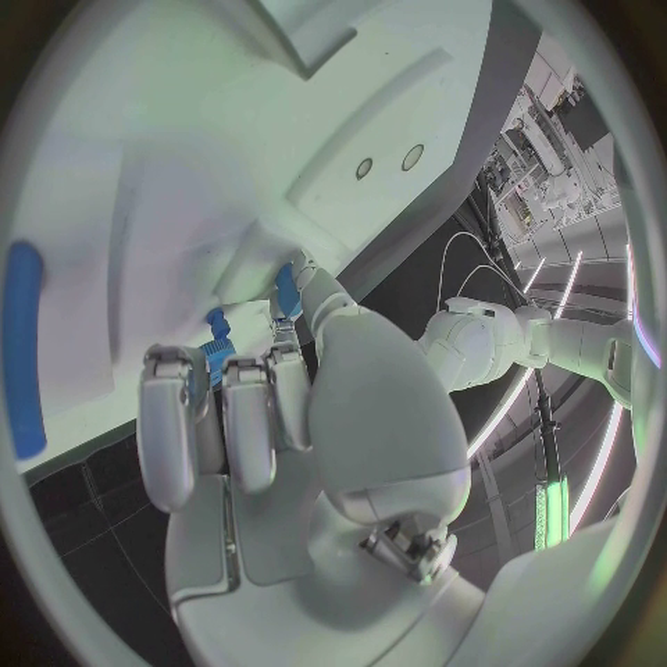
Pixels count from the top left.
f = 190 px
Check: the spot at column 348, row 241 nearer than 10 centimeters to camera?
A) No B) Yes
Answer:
A)
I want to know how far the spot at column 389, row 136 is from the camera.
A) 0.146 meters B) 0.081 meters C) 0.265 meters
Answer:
B)
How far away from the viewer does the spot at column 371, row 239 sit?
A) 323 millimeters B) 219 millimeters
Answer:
B)
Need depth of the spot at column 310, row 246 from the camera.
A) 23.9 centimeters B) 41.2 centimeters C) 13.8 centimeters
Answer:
C)
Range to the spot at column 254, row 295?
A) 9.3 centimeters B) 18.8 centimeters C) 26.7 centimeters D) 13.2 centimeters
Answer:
D)
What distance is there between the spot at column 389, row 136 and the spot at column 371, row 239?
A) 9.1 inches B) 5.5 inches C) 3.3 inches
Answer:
B)
